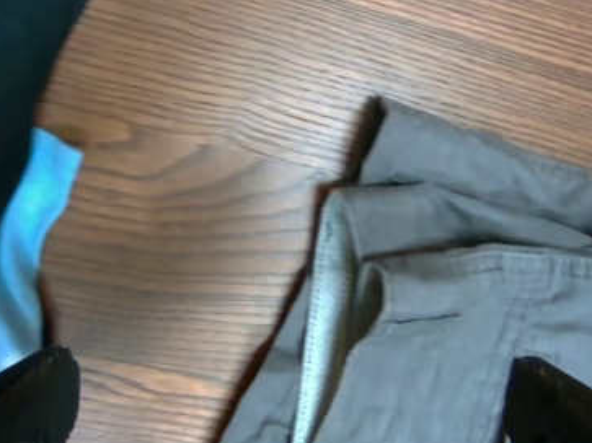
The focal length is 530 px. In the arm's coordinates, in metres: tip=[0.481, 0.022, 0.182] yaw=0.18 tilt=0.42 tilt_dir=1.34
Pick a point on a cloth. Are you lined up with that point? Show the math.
Cloth: at (498, 258)
Going straight down, the gripper lands at: (231, 225)
Error right in the image ≈ 0.136 m
Error up in the image ≈ -0.015 m
Image right, in the arm's axes = (cos(yaw), sin(yaw)) = (cos(0.18), sin(0.18)) = (0.984, 0.179)
Image up, in the arm's axes = (-sin(yaw), cos(yaw)) = (-0.179, 0.984)
Move = error right * image right + error up * image up = 0.136 * (0.984, 0.179) + (-0.015) * (-0.179, 0.984) = (0.137, 0.010) m
New position = tip + move = (0.481, 0.022) + (0.137, 0.010) = (0.618, 0.032) m
Length of the move = sqrt(0.137^2 + 0.010^2) = 0.137 m
Lined up (within 0.02 m)? 0.137 >= 0.02, so no
